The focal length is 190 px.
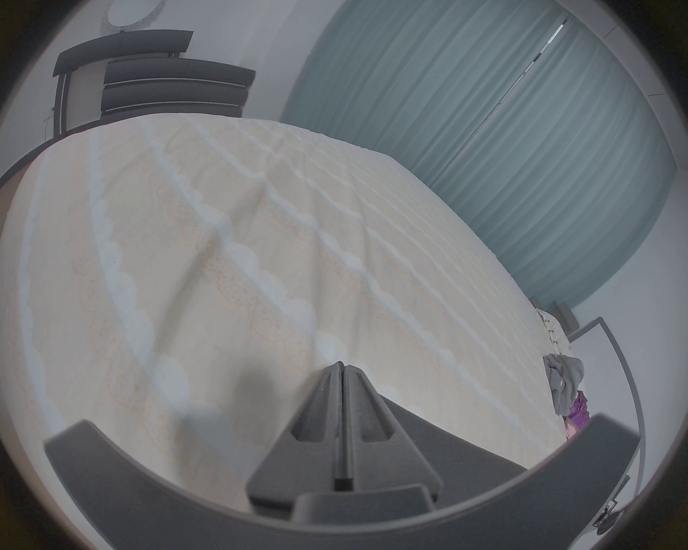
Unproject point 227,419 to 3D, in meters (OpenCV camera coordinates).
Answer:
(-0.051, 0.064, 0.061)

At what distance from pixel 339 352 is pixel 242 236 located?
10.4cm

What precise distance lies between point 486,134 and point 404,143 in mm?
615

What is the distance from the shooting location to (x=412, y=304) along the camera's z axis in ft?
0.595

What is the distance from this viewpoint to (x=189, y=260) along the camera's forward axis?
0.091 m

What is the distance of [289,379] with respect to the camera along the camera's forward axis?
0.285 feet

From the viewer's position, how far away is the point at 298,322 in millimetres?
109

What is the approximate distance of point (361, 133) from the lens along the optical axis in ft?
4.265

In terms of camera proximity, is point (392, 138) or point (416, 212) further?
point (392, 138)

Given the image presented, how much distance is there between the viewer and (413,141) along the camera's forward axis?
45.56 inches

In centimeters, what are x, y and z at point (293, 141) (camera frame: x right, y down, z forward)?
(-9.7, -26.2, 31.1)

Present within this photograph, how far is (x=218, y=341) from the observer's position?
0.257ft

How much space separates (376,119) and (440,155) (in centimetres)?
57.9

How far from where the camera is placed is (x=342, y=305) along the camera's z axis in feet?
0.442

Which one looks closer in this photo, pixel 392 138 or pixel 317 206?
pixel 317 206

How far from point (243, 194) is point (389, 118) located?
1.576 m

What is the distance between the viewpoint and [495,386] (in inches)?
6.88

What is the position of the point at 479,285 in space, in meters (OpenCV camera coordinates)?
(0.302, 0.024, 0.357)

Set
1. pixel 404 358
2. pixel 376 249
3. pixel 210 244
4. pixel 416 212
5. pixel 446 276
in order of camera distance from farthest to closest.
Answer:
pixel 416 212
pixel 446 276
pixel 376 249
pixel 404 358
pixel 210 244

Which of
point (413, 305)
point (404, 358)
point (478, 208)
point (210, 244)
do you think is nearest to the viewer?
point (210, 244)

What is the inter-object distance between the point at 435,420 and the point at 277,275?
0.526ft

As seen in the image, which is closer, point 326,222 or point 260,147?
point 326,222

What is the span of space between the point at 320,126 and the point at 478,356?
1.940 metres
